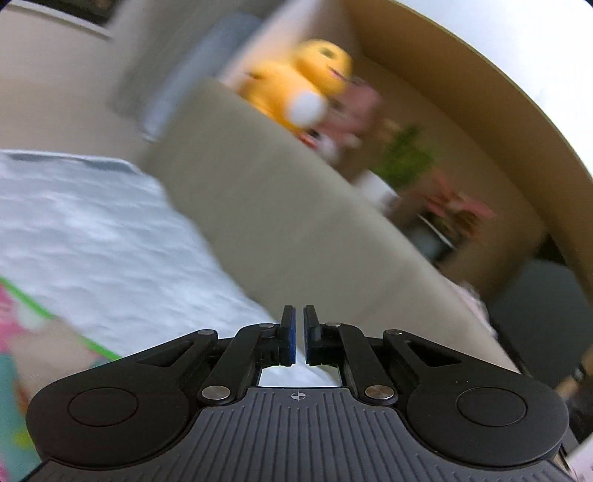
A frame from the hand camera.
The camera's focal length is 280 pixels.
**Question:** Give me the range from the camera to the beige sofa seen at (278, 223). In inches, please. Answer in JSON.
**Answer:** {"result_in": 22.7}

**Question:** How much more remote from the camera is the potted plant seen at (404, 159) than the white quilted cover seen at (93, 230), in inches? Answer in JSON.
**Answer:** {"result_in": 15.7}

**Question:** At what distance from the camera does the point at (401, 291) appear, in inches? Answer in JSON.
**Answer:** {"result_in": 20.2}

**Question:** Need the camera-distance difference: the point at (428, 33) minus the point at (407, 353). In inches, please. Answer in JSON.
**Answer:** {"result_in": 19.5}

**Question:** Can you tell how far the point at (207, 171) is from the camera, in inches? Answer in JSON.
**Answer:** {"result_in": 24.4}

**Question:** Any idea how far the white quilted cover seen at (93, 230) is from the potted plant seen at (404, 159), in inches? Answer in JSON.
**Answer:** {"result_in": 32.4}

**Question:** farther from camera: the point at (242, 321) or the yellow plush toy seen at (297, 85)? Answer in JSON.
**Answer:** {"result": "yellow plush toy seen at (297, 85)"}

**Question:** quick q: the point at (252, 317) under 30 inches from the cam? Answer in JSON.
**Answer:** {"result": true}

